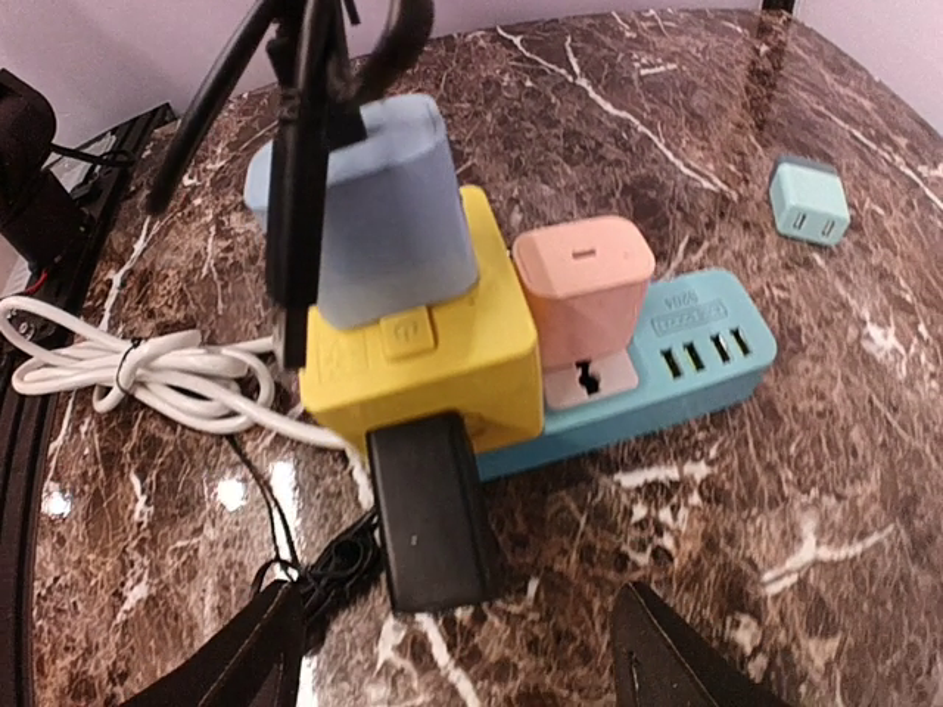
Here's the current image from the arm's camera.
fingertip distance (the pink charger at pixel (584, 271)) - 9.9 cm.
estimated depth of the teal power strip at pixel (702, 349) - 17.3 cm.
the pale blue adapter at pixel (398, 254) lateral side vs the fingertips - Left.
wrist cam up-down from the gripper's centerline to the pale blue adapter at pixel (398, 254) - 6.1 cm up.
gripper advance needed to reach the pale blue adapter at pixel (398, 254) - 4.2 cm.
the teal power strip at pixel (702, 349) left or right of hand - Right.
